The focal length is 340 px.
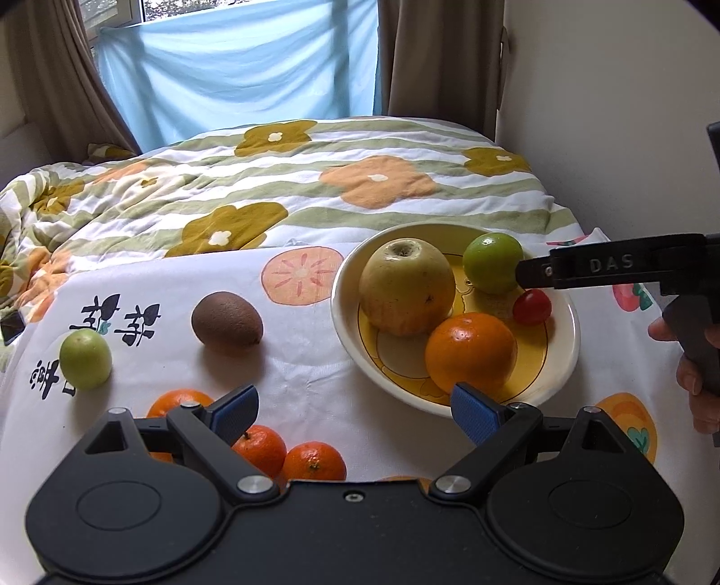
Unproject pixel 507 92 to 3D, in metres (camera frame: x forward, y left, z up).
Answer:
(1.045, -0.622, 0.894)

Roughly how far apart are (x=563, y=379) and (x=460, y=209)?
600mm

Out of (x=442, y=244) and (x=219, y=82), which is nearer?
(x=442, y=244)

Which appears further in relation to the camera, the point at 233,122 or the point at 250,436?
the point at 233,122

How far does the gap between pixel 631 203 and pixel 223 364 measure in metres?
0.952

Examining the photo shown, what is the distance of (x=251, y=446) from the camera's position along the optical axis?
0.580 ft

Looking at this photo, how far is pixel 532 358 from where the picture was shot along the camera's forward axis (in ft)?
0.775

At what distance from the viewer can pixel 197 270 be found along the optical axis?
32.3 centimetres

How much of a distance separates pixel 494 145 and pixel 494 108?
1.019 feet

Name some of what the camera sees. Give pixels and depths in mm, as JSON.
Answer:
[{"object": "small green fruit", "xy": [85, 357], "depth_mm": 209}, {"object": "kiwi", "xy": [227, 319], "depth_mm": 240}, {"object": "white fruit-print cloth", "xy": [306, 369], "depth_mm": 246}, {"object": "large yellow apple", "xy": [407, 288], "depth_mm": 219}, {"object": "green apple", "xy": [492, 263], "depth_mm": 258}, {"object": "flowered quilt", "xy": [315, 180], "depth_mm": 795}]

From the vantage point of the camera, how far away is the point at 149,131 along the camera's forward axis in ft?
4.041

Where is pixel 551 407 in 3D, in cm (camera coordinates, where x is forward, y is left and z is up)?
(21.6, -14.9, -7.2)

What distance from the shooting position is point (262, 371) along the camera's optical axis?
0.245 meters

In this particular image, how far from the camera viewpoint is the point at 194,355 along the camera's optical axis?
25.5cm

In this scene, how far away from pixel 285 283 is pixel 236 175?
723 millimetres

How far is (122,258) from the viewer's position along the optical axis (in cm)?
66.4

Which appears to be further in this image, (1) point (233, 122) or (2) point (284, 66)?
(1) point (233, 122)

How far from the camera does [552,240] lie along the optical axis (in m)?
0.621
